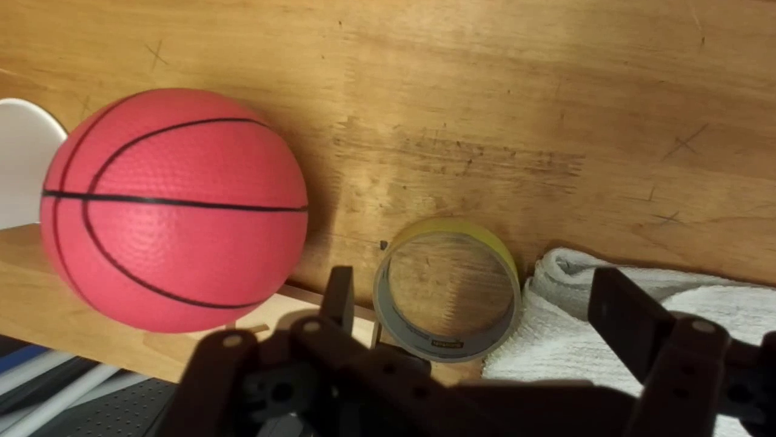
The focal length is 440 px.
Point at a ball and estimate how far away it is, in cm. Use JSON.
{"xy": [176, 209], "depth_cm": 17.0}
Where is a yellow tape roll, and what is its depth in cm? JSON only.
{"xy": [448, 346], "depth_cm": 26.6}
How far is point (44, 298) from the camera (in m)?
0.335
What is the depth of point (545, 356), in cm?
25.3
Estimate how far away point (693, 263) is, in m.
0.229
